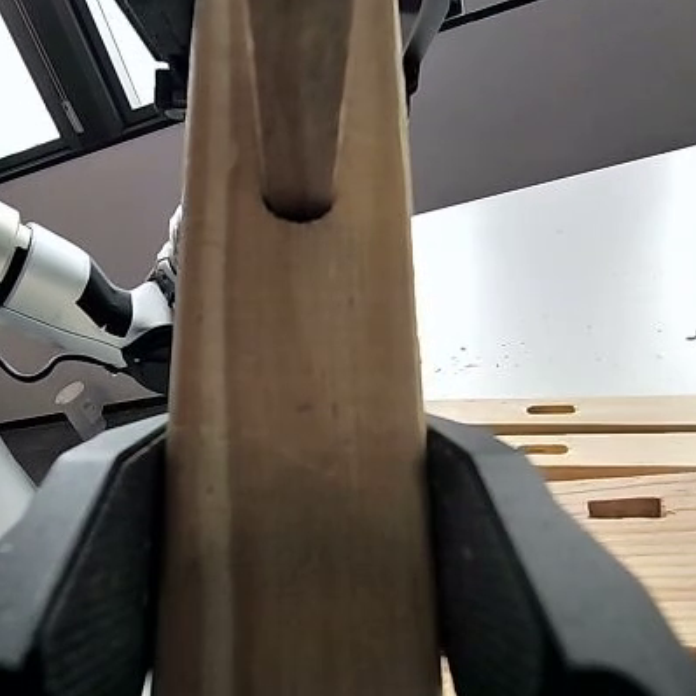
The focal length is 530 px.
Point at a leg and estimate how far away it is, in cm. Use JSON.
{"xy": [296, 383], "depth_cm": 8.6}
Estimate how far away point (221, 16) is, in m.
0.105
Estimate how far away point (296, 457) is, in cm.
8.3
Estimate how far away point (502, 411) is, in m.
0.390
